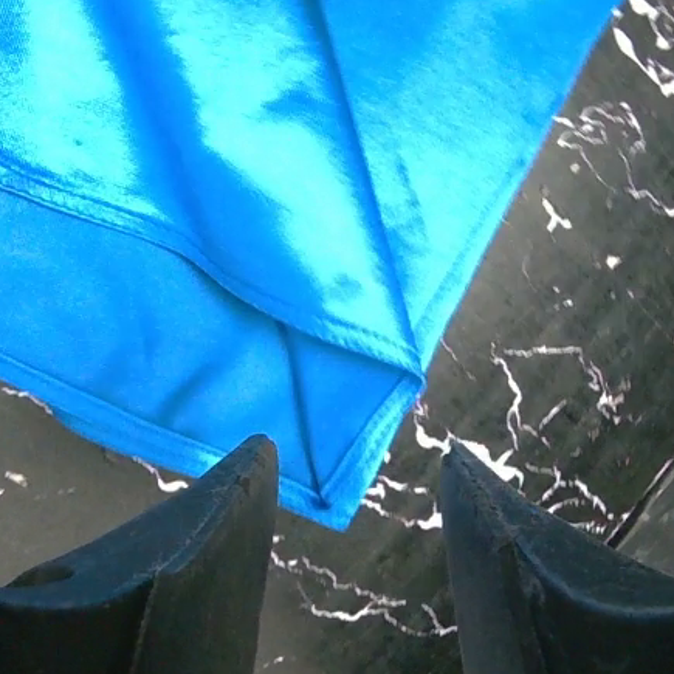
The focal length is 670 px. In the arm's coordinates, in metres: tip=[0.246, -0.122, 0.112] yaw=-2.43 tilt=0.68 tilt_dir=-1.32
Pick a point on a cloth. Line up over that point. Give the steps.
Cloth: at (166, 189)
Where the gripper would land: (270, 352)
Error right in the picture ≈ -0.031 m
Error up in the picture ≈ 0.054 m
Picture right, in the arm's axes = (cos(yaw), sin(yaw)) = (cos(-2.43), sin(-2.43)) = (-0.757, -0.653)
Picture up, in the arm's axes = (-sin(yaw), cos(yaw)) = (0.653, -0.757)
Move = error right * picture right + error up * picture up = -0.031 * (-0.757, -0.653) + 0.054 * (0.653, -0.757) = (0.059, -0.021) m
New position = tip + move = (0.246, -0.122) + (0.059, -0.021) = (0.305, -0.143) m
Length of the move = sqrt(0.059^2 + (-0.021)^2) = 0.063 m
Lined up already (within 0.02 m)? 0.063 >= 0.02, so no
